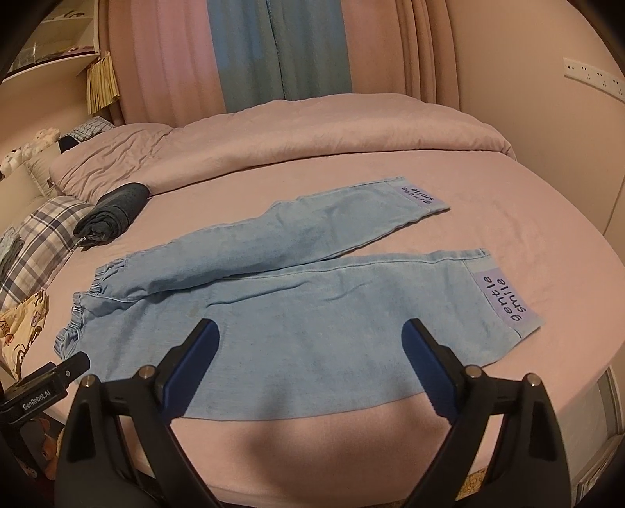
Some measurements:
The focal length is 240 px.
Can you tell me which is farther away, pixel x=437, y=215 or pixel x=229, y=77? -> pixel x=229, y=77
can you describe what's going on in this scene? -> a pair of light blue pants is laid out on a pink bed, with a dark rolled-up cloth and some plaid and patterned fabrics off to the left. pink and blue curtains hang behind the bed, and there's a power strip or socket panel on the wall to the right. two dark gripper fingers with blue pads reach in from the bottom.
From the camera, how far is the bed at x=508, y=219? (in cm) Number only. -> 30.1
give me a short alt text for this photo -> a robot gripper's view of light blue clothing laid out on a pink bed in a bedroom.
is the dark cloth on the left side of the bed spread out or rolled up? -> rolled or bundled up
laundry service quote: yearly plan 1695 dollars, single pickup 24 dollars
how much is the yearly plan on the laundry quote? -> 1695 dollars
